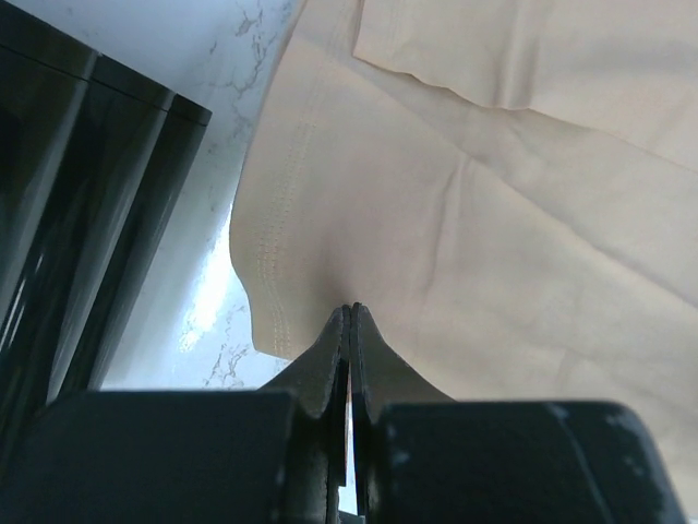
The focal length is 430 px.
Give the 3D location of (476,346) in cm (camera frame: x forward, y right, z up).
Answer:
(27.7, 7.8, -5.4)

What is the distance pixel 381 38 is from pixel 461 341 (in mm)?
187

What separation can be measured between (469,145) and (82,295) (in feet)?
0.707

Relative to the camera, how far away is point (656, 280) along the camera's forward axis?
0.945 feet

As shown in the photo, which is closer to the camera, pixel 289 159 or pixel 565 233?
pixel 289 159

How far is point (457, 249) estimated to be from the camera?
0.865 ft

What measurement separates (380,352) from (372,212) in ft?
0.524

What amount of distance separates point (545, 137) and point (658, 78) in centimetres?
7.4

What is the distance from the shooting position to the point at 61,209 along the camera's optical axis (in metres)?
0.144

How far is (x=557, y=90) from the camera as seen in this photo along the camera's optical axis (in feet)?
0.821

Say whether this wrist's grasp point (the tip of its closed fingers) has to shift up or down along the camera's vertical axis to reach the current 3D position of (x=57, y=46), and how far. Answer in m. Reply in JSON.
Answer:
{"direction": "up", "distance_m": 0.066}

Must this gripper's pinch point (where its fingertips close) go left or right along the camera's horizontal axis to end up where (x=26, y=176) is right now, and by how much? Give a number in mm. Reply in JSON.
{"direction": "left", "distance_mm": 80}

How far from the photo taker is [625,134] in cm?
26.6

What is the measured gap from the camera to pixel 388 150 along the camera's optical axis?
24.9 centimetres

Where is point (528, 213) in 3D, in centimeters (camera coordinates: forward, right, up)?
(26.6, 10.8, 3.1)

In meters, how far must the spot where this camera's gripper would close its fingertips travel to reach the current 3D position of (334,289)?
0.111

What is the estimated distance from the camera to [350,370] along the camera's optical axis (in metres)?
0.095

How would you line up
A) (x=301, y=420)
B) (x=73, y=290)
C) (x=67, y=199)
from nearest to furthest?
(x=301, y=420) < (x=67, y=199) < (x=73, y=290)

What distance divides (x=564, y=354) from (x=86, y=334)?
289mm

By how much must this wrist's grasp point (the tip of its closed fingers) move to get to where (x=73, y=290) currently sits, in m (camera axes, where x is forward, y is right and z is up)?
(0.021, -0.112, 0.008)

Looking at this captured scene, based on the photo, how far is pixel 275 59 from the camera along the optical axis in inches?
9.45

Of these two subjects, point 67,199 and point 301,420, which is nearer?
point 301,420

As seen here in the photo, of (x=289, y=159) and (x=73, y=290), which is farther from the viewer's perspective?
(x=289, y=159)

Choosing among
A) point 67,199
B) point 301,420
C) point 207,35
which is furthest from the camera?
point 207,35

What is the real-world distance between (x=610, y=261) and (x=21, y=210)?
30.9cm

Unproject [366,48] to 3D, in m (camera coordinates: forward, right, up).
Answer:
(0.236, 0.007, 0.119)

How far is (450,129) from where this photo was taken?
0.252 metres
